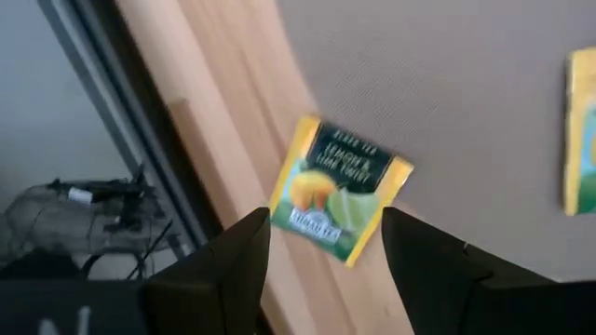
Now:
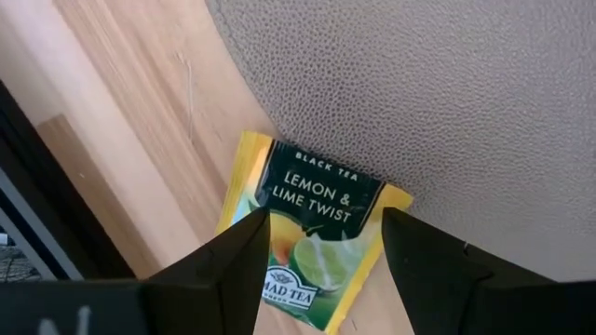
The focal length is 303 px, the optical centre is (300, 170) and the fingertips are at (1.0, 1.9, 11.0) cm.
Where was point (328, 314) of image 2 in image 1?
[349, 250]
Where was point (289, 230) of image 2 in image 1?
[325, 185]
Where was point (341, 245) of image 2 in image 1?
[361, 199]
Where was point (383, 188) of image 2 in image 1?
[393, 159]
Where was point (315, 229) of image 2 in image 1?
[344, 184]
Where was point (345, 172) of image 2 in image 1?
[367, 147]
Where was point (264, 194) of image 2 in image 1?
[311, 159]
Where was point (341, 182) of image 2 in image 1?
[364, 154]
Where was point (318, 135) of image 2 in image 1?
[351, 118]
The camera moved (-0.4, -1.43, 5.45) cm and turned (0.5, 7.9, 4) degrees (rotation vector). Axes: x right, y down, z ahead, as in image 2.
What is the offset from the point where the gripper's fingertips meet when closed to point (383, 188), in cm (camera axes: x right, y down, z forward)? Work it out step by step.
Same point in image 1: (393, 159)
Lens distortion: small
Corrected for the turn = (393, 159) rotated by (-0.5, -7.9, -4) degrees = (348, 157)
Parallax in x = 348 − 383 = -35 px
Pixels from centre = 348 − 300 = 48 px
Depth = (focal length × move right − pixels from centre × move ahead) ÷ parallax = (303 × (-0.4) − 48 × 5.45) ÷ (-35) = (-121.2 − 261.6) ÷ (-35) = -382.8 ÷ (-35) = 10.9 cm
Right of the camera = (x − centre x) × depth ÷ focal length = (383 − 300) × 10.9 ÷ 303 = 3.0 cm
Down from the camera = (y − centre y) × depth ÷ focal length = (188 − 170) × 10.9 ÷ 303 = 0.6 cm
From the fingertips = (right, down, depth) − fingertips = (3.0, 0.6, 10.9) − (1.0, 1.9, 11.0) = (2.0, -1.3, -0.1) cm
Between the fingers? maybe
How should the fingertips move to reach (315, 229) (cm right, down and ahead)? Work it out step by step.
Same point in image 1: (344, 184)
Lens distortion: small
Corrected for the turn = (344, 184) rotated by (-0.5, -7.9, -4) degrees = (303, 185)
Parallax in y = 185 − 229 = -44 px
Pixels from centre = 185 − 170 = 15 px
Depth = (focal length × move down − pixels from centre × move ahead) ÷ parallax = (303 × (-1.43) − 15 × 5.45) ÷ (-44) = (-433.29 − 81.75) ÷ (-44) = -515.04 ÷ (-44) = 11.7 cm
Right of the camera = (x − centre x) × depth ÷ focal length = (315 − 300) × 11.7 ÷ 303 = 0.6 cm
Down from the camera = (y − centre y) × depth ÷ focal length = (229 − 170) × 11.7 ÷ 303 = 2.3 cm
From the fingertips = (right, down, depth) − fingertips = (0.6, 2.3, 11.7) − (1.0, 1.9, 11.0) = (-0.4, 0.4, 0.7) cm
Between the fingers? maybe
